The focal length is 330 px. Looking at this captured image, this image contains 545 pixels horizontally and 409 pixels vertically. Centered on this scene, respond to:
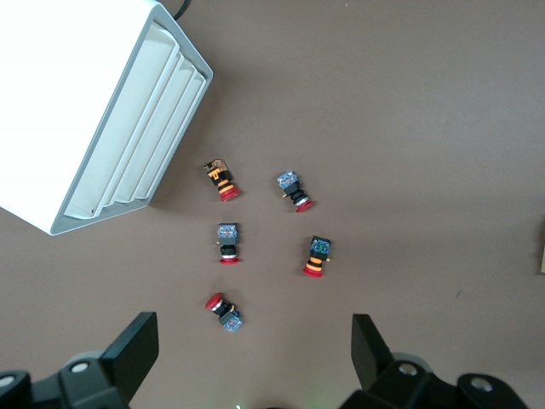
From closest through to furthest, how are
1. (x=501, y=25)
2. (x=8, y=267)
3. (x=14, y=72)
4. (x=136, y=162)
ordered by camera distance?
(x=14, y=72) → (x=136, y=162) → (x=501, y=25) → (x=8, y=267)

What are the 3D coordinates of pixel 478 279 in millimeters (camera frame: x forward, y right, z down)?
(662, 411, 143)

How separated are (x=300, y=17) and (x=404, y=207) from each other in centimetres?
40.8

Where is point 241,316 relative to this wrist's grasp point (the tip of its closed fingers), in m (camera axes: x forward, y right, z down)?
(0.516, -0.059, 0.161)

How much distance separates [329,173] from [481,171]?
295mm

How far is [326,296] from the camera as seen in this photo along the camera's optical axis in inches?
26.43

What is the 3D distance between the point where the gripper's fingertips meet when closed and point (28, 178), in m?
0.343

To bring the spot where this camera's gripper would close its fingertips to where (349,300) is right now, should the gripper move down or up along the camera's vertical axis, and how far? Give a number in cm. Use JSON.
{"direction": "down", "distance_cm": 12.6}

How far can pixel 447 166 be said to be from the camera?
0.633 metres

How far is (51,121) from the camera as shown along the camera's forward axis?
355 mm

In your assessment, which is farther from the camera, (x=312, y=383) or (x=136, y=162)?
(x=312, y=383)

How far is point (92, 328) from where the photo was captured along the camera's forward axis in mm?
689

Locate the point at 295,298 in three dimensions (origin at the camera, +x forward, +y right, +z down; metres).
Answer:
(0.673, 0.042, 0.184)

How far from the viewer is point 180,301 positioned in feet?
2.224

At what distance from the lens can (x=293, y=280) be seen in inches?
26.30

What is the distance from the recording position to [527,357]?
0.683 meters

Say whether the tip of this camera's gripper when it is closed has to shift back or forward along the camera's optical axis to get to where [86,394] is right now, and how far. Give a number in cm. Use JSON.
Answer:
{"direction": "back", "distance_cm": 7.2}

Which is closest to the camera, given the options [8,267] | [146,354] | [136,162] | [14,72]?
[146,354]

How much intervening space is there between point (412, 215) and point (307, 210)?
0.676ft

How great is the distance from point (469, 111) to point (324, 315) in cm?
48.8

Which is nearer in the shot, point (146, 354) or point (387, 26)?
point (146, 354)

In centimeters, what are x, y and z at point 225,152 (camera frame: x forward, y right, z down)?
(63.6, -9.6, -10.6)

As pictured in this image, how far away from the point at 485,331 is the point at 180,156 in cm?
71.6

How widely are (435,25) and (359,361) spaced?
66.3 centimetres

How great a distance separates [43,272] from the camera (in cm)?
67.4

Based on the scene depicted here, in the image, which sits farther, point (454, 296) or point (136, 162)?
point (454, 296)

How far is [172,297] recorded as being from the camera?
26.65 inches
